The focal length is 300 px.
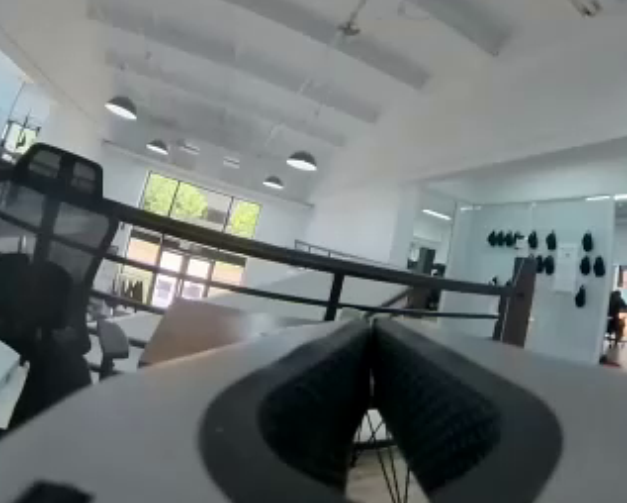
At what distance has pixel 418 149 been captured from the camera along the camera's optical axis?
12.438 feet

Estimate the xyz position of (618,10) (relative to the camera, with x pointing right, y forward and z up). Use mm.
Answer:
(2482, 1117, 1833)

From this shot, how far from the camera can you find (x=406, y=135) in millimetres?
4106

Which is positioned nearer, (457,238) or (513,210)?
(513,210)

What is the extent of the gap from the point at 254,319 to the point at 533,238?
14.612 ft

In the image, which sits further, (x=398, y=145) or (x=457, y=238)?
(x=457, y=238)

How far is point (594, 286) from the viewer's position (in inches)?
115.19

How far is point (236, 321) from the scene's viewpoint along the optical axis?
3.755 feet

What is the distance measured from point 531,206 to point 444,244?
1.743 meters

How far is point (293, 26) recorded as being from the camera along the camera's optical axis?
3149 millimetres

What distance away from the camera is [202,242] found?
4.557ft

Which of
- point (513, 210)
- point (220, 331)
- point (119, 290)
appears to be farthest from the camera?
point (119, 290)

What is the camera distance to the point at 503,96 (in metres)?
2.391

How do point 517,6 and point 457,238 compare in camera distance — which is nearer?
point 517,6

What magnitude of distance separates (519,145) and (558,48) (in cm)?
105.3

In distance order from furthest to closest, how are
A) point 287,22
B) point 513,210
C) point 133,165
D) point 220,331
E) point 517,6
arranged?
point 133,165 > point 513,210 > point 287,22 > point 517,6 > point 220,331

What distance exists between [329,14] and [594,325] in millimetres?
5307

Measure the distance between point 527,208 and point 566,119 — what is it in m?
2.650

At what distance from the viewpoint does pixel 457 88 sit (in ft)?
10.125

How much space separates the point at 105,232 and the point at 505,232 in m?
5.166

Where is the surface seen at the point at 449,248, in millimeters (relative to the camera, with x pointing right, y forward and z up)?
(2434, 5077, -24)

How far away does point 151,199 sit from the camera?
270.48 inches

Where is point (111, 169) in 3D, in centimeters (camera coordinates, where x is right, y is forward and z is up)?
(-495.9, 659.0, 171.3)
